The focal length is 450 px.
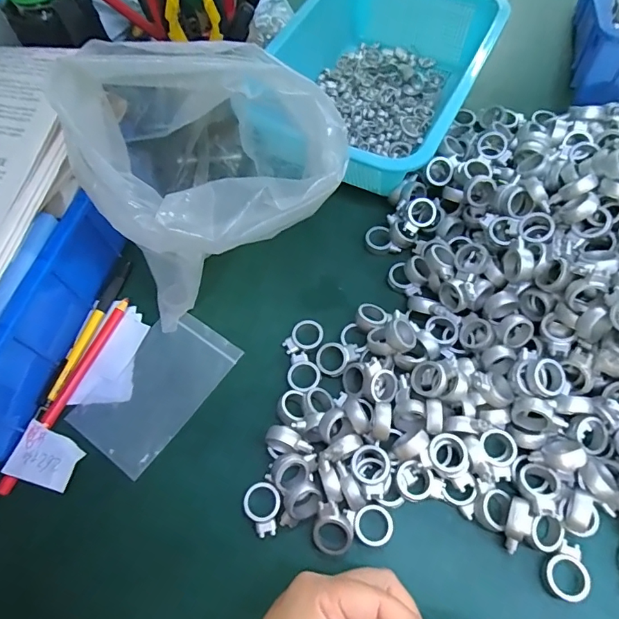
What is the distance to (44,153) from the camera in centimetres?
31.0

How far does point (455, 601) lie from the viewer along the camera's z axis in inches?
11.65

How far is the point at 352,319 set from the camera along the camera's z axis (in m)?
0.38

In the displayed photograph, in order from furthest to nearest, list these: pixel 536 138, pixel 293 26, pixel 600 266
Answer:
pixel 293 26, pixel 536 138, pixel 600 266

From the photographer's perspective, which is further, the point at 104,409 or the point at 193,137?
the point at 193,137

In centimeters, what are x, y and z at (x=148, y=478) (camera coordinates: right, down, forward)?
(-11.8, 12.4, 33.4)

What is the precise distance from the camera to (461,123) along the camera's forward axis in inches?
18.38

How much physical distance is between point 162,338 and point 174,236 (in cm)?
14.1

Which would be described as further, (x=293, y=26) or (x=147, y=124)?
(x=293, y=26)

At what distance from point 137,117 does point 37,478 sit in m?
0.28

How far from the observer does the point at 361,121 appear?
0.47 m

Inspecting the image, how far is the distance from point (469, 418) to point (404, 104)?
336 mm

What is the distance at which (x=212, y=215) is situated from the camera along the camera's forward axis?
0.28m

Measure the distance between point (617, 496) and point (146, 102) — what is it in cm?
41.5

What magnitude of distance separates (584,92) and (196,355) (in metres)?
0.47

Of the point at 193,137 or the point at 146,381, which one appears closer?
the point at 146,381

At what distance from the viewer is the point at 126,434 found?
0.35 meters

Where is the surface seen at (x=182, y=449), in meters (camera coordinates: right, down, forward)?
(-0.097, 0.106, 0.345)

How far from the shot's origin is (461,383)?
323mm

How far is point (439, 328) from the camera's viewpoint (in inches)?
14.70

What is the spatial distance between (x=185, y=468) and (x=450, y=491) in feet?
0.62

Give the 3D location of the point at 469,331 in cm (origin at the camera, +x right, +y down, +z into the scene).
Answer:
(12.7, 1.8, 36.1)

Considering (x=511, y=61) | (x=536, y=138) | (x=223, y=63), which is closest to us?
(x=223, y=63)
